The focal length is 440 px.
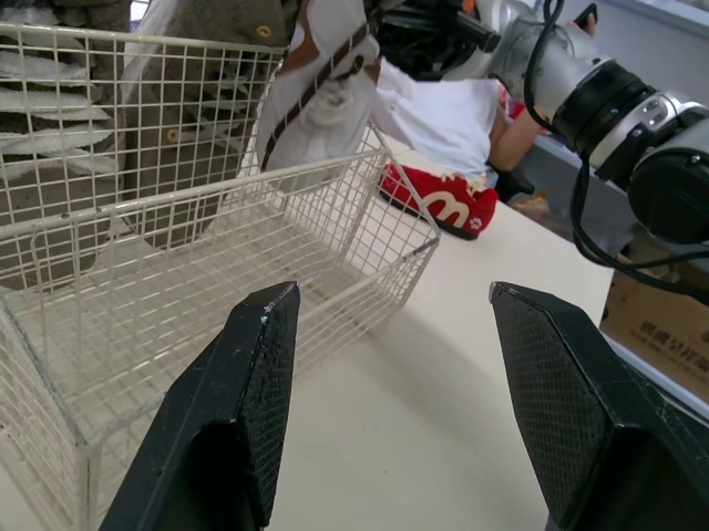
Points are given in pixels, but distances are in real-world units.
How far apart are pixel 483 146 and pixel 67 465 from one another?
109.9 centimetres

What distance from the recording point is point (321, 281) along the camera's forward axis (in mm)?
403

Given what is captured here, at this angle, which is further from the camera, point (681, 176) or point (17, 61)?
point (681, 176)

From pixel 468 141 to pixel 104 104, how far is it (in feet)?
3.138

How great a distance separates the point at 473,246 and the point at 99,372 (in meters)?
0.454

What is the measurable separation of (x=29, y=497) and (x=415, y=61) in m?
0.333

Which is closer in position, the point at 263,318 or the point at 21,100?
the point at 263,318

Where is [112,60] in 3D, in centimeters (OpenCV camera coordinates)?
(-11.9, -9.8, 21.0)

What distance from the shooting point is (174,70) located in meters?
0.245

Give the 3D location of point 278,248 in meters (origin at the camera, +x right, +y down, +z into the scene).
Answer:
(-0.074, -0.013, 0.415)

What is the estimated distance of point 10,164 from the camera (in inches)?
7.89

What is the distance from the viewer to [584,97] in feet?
0.993

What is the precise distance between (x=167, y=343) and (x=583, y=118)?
330mm

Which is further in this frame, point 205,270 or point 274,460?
point 205,270

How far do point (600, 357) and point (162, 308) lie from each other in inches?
12.15

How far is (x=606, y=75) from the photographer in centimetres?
29.8

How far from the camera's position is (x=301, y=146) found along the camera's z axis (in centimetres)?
26.7

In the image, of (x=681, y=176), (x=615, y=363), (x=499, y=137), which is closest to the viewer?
(x=615, y=363)

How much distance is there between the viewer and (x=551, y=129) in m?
0.333

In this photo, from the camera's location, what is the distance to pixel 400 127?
38.93 inches

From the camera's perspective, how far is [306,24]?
228 millimetres

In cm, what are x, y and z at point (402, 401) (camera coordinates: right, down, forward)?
(3.5, 10.6, 33.1)

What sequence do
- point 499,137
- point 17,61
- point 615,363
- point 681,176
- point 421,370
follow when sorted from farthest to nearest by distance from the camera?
1. point 499,137
2. point 421,370
3. point 681,176
4. point 17,61
5. point 615,363
